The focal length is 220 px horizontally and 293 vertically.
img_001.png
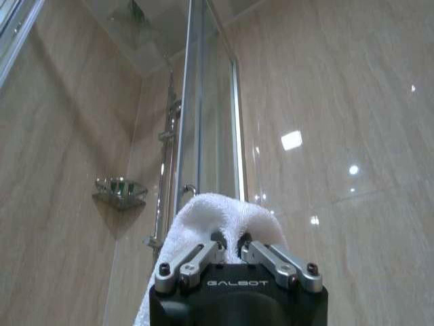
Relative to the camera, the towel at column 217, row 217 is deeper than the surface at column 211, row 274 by 67mm.
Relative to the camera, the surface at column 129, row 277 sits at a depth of 1211mm.
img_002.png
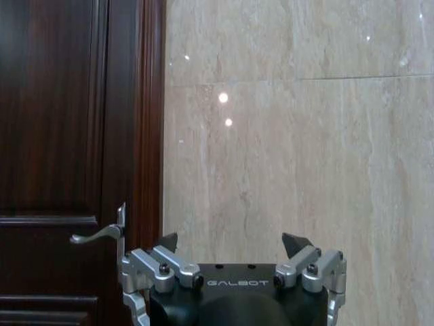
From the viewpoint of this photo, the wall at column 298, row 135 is 403mm away.
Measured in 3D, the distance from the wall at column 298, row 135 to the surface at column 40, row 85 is 633mm.
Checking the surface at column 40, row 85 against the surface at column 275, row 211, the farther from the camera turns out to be the surface at column 40, row 85.
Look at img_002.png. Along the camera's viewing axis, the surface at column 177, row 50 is 434mm out.
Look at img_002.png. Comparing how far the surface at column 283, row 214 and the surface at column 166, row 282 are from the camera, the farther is the surface at column 283, row 214.
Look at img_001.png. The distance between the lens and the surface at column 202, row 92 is 885mm.
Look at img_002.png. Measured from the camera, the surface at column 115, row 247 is 511mm away.
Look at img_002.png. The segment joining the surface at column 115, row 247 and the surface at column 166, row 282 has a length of 449mm.
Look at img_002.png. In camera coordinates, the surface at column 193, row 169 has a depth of 414mm.
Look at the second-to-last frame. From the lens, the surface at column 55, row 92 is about 1200mm away.
